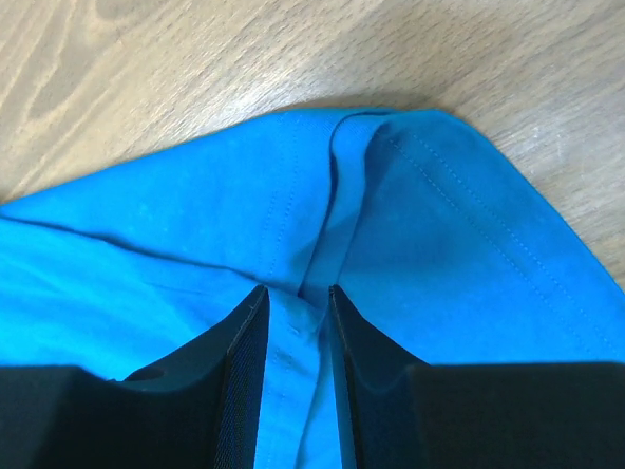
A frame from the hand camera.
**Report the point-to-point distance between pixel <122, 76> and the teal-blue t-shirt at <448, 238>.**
Pixel <122, 76> and the teal-blue t-shirt at <448, 238> sit about 5.2 in from each other.

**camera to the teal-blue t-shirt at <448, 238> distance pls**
From where the picture was taken, the teal-blue t-shirt at <448, 238> is about 5.7 in away.

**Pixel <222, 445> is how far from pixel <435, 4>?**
Going straight from pixel <435, 4> to pixel <222, 445> covers 4.9 in.

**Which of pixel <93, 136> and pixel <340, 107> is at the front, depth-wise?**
Comparing pixel <93, 136> and pixel <340, 107>, the smaller distance from the camera belongs to pixel <340, 107>.

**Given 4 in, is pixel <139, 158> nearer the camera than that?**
no

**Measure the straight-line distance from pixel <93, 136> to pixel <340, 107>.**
The Euclidean distance from pixel <93, 136> to pixel <340, 107> measures 4.1 in.

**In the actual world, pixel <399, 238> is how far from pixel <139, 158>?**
Going straight from pixel <399, 238> to pixel <139, 158> covers 4.2 in.

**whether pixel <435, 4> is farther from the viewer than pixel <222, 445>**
yes

